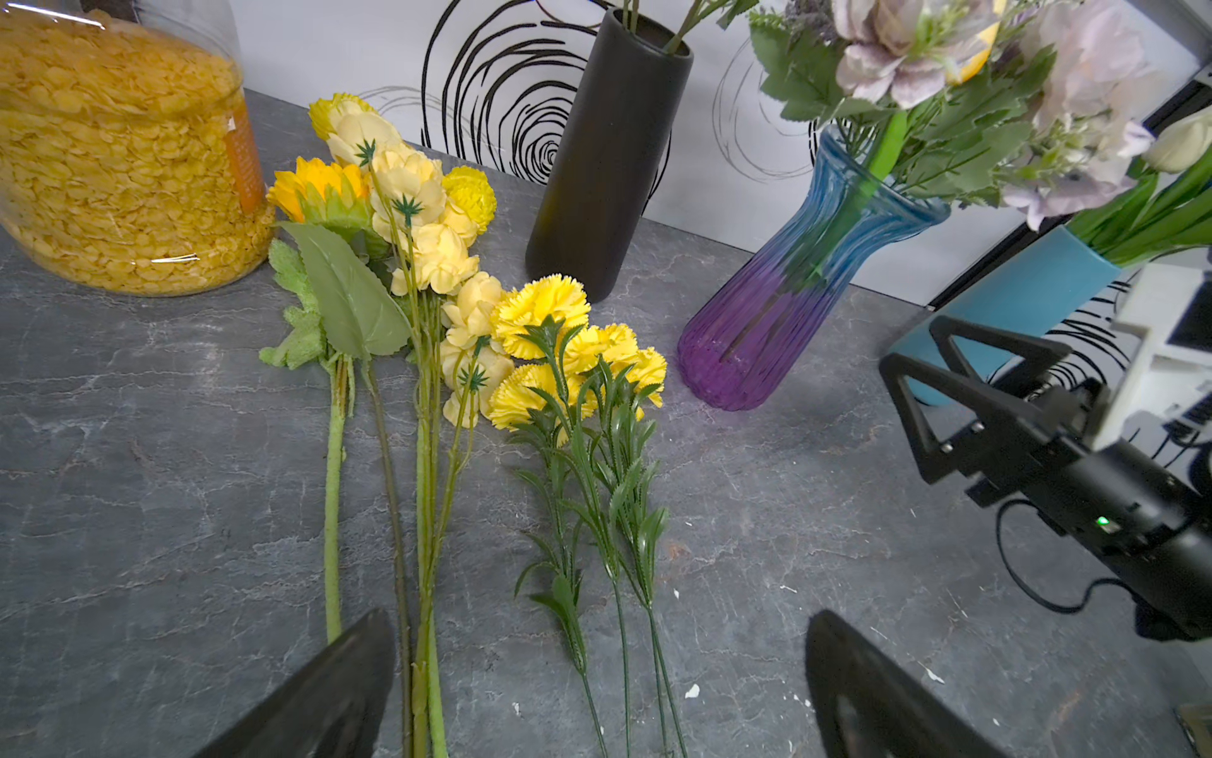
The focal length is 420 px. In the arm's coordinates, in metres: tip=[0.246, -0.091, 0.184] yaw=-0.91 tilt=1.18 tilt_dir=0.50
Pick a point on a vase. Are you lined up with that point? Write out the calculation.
Vase: pixel (742, 343)
Going straight down, the gripper lands at: (476, 697)
Gap right in the picture ≈ 0.176 m
Gap up in the picture ≈ 0.239 m
Picture right, in the arm's axes = (cos(yaw), sin(yaw)) = (cos(-0.91), sin(-0.91)) = (0.614, -0.790)
Picture up, in the arm's axes = (-sin(yaw), cos(yaw)) = (0.790, 0.614)
Move = gap right × picture right + gap up × picture up = 0.176 × (0.614, -0.790) + 0.239 × (0.790, 0.614) = (0.297, 0.008) m
Goal = tip + move = (0.246, -0.091) + (0.297, 0.008) = (0.543, -0.083) m
Distance to move = √(0.297² + 0.008²) = 0.297 m
Lined up (within 0.02 m)? 0.297 ≥ 0.02, so no
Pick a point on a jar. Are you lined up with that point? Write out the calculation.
Jar: pixel (136, 209)
Going straight down, the gripper lands at: (476, 697)
Gap right in the picture ≈ -0.241 m
Gap up in the picture ≈ 0.208 m
Picture right, in the arm's axes = (cos(yaw), sin(yaw)) = (cos(-0.91), sin(-0.91)) = (0.614, -0.790)
Picture up, in the arm's axes = (-sin(yaw), cos(yaw)) = (0.790, 0.614)
Move = gap right × picture right + gap up × picture up = -0.241 × (0.614, -0.790) + 0.208 × (0.790, 0.614) = (0.016, 0.318) m
Goal = tip + move = (0.246, -0.091) + (0.016, 0.318) = (0.262, 0.227) m
Distance to move = √(0.016² + 0.318²) = 0.318 m
Lined up (within 0.02 m)? 0.318 ≥ 0.02, so no
